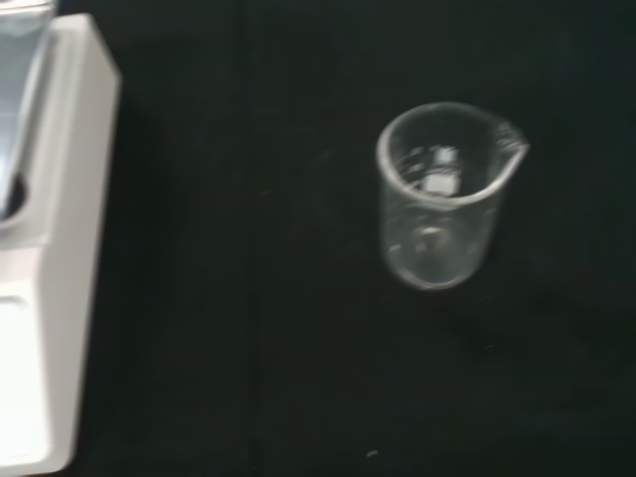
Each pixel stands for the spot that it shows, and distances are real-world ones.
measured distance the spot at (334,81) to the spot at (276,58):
43 millimetres
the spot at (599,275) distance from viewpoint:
293 millimetres
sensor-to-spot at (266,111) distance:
364 millimetres
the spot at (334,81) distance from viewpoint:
375 millimetres
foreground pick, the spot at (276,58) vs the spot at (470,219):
the spot at (470,219)
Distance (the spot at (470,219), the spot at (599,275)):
89 millimetres
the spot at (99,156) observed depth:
325 millimetres
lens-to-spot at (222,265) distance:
308 millimetres
